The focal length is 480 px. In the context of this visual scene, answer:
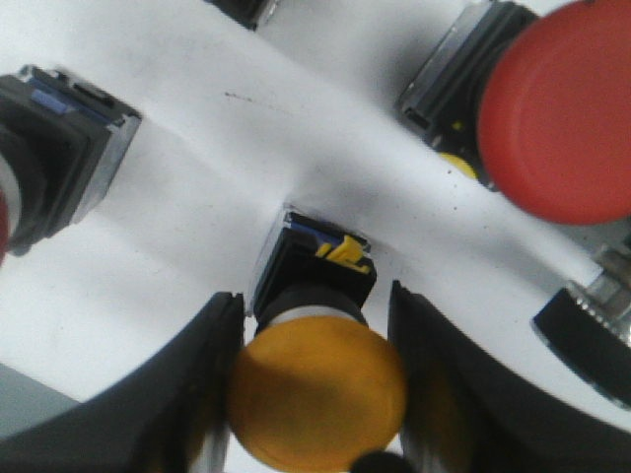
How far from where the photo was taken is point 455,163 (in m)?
0.123

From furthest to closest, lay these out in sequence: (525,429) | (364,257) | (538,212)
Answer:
(364,257) → (538,212) → (525,429)

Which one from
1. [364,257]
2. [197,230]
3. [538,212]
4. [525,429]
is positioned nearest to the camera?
[525,429]

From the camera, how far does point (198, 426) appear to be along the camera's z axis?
0.278 ft

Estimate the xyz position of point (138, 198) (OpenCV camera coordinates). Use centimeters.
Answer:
(-6.0, -0.5, 16.3)

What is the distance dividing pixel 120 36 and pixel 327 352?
0.113 meters

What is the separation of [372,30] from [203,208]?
0.079 meters

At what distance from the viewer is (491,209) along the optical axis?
6.49 inches

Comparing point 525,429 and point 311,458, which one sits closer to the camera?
point 525,429

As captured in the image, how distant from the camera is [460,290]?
175 millimetres

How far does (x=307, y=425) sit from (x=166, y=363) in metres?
0.031

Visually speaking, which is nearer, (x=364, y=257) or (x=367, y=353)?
(x=367, y=353)

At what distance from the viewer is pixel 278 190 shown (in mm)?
162

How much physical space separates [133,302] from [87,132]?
74mm

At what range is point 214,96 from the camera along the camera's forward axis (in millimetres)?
152

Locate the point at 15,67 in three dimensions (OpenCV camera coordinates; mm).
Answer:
(-92, -45, 149)

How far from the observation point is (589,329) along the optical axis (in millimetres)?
103

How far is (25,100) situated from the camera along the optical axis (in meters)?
0.118

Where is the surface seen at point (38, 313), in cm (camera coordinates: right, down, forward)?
(-10.0, 3.6, 17.6)

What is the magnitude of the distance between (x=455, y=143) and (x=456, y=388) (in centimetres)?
5.9

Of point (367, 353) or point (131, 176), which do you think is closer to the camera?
point (367, 353)

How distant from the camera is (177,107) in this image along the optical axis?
0.153 metres

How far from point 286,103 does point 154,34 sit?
44mm
